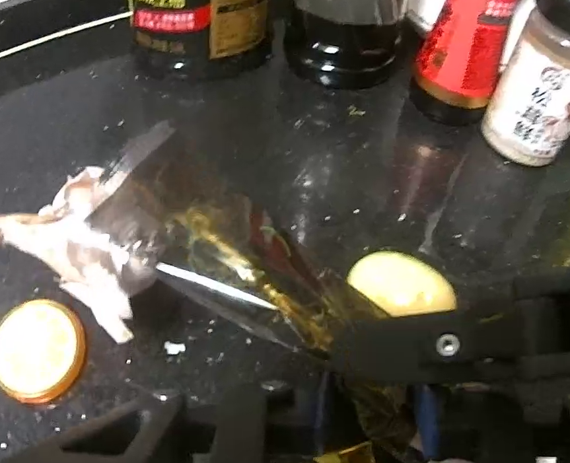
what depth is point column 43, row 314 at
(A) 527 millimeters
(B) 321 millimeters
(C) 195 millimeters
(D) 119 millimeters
C
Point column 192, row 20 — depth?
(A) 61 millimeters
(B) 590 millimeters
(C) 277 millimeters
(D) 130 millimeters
C
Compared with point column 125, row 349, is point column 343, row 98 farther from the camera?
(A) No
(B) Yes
B
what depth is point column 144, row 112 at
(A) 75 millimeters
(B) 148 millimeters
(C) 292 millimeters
C
